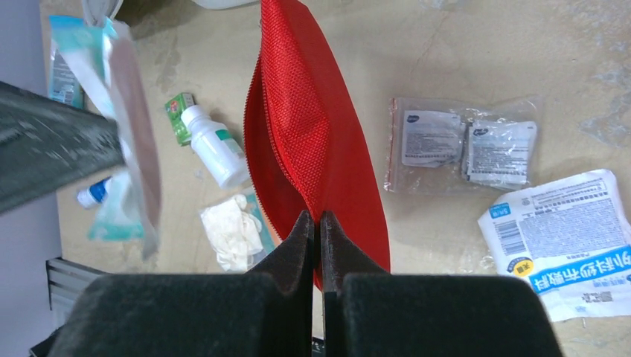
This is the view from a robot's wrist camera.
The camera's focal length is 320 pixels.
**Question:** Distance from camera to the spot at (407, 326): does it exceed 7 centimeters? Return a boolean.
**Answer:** False

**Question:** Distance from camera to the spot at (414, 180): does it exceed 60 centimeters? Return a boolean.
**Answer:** False

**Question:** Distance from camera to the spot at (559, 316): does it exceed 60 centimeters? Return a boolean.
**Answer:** False

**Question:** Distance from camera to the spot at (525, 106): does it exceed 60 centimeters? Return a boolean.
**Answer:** False

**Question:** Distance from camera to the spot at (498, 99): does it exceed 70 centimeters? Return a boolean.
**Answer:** False

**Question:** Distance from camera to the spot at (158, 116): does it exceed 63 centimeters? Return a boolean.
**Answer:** False

